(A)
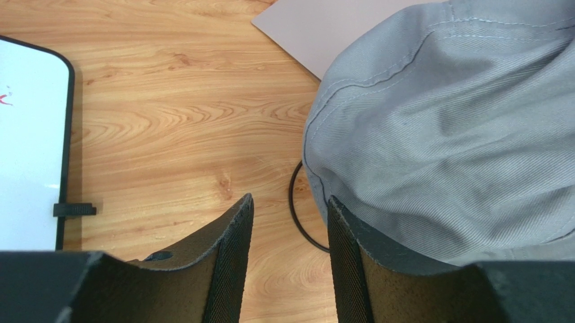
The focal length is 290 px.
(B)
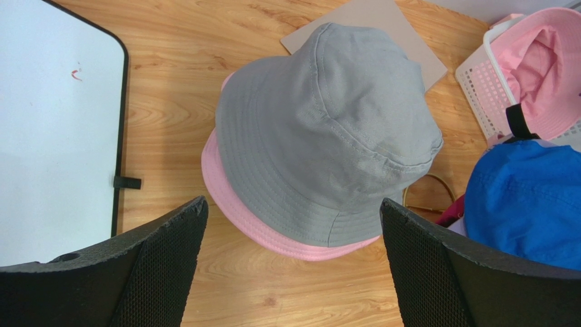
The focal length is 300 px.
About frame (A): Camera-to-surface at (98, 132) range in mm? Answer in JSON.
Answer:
{"result_mm": 340}
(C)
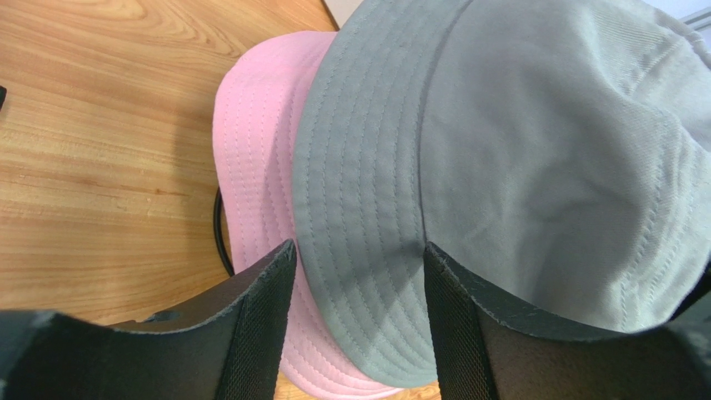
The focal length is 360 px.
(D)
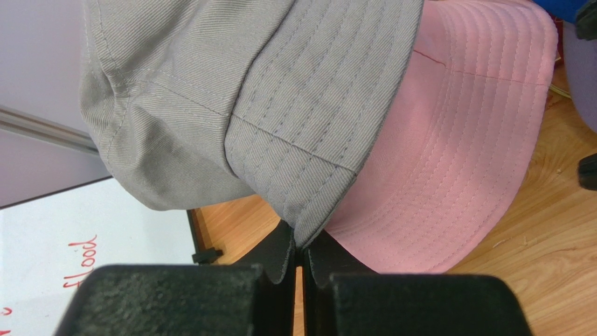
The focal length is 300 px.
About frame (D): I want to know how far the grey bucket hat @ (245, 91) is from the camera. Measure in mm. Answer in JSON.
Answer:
{"result_mm": 103}
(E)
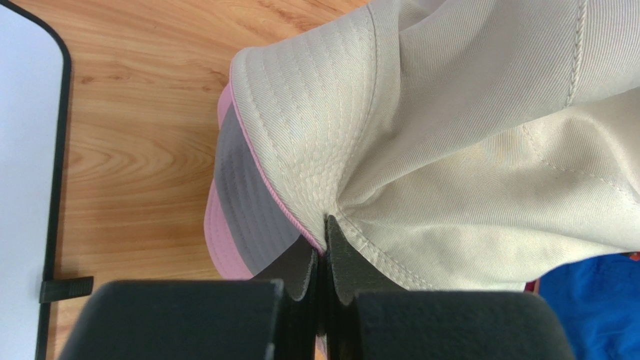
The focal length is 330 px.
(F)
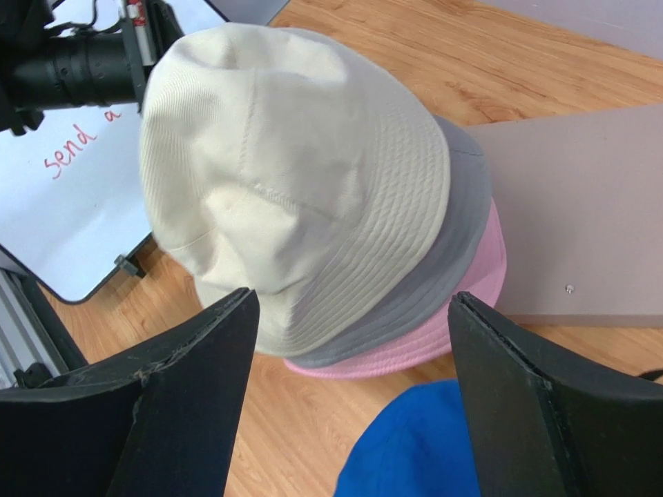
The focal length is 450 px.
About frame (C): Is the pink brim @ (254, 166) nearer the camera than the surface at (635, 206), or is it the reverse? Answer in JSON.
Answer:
{"result": "surface at (635, 206)"}
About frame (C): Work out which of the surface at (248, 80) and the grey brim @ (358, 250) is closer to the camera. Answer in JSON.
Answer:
{"result": "grey brim @ (358, 250)"}
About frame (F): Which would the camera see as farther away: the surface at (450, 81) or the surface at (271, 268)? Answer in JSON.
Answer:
{"result": "surface at (450, 81)"}
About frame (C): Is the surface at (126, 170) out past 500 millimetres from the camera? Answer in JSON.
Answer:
{"result": false}
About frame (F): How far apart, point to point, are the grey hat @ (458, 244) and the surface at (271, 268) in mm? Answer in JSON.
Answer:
{"result_mm": 134}
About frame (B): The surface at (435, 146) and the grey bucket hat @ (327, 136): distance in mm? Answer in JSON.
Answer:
{"result_mm": 107}
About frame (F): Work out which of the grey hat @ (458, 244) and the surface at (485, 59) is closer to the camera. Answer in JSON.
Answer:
{"result": "grey hat @ (458, 244)"}
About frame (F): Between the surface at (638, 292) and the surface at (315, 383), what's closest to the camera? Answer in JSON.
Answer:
{"result": "surface at (638, 292)"}
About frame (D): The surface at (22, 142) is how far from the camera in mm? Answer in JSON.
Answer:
{"result_mm": 567}
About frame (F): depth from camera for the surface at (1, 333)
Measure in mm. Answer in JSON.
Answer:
{"result_mm": 673}
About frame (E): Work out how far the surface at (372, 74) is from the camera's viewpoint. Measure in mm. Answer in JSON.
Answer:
{"result_mm": 139}
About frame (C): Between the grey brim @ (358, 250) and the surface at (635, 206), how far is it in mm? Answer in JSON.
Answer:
{"result_mm": 95}
